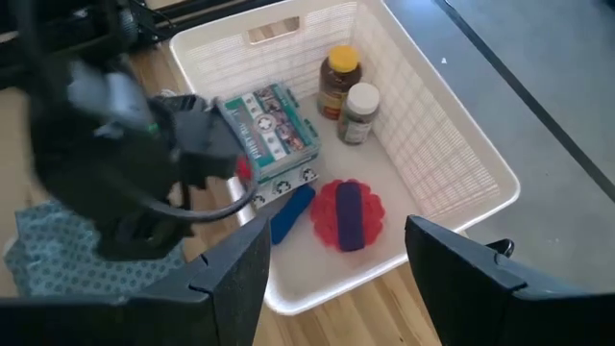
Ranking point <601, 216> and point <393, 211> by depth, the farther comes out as point <601, 216>.
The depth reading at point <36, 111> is 14 cm.
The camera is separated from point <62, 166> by 15 cm.
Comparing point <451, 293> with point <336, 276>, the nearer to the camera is point <451, 293>.
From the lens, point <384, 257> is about 51 cm away.
